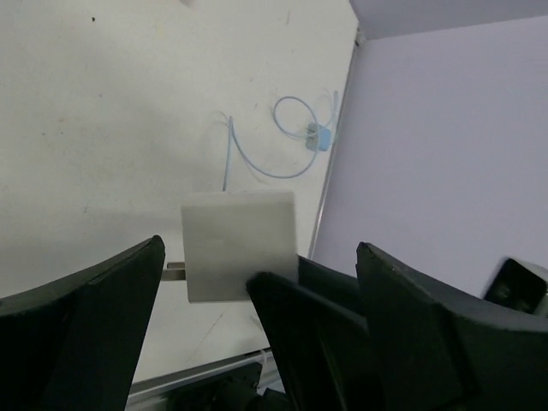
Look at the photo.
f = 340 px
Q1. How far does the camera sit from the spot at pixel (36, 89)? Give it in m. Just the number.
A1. 0.258

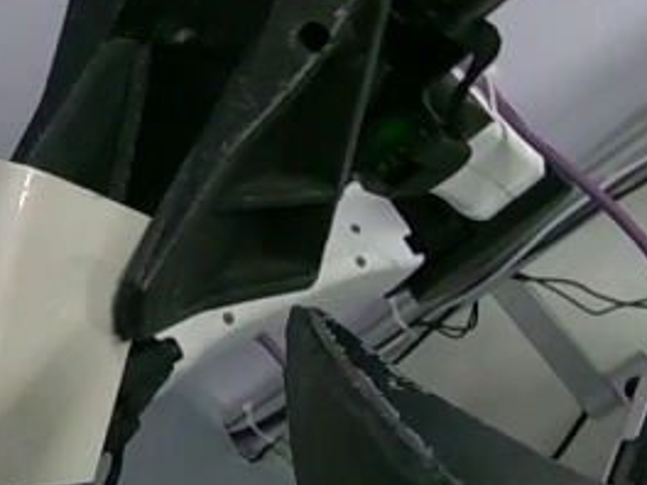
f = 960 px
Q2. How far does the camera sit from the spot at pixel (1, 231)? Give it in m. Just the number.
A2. 0.147

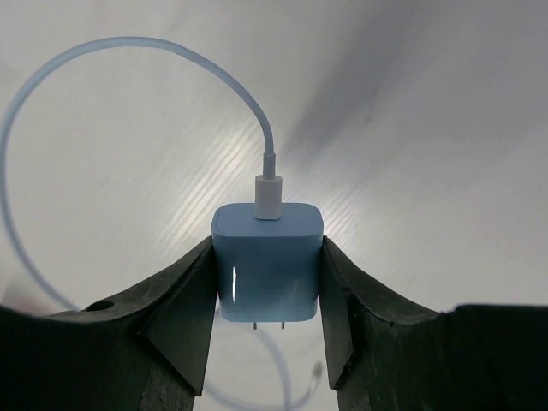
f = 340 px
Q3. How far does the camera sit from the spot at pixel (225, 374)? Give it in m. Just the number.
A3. 0.291

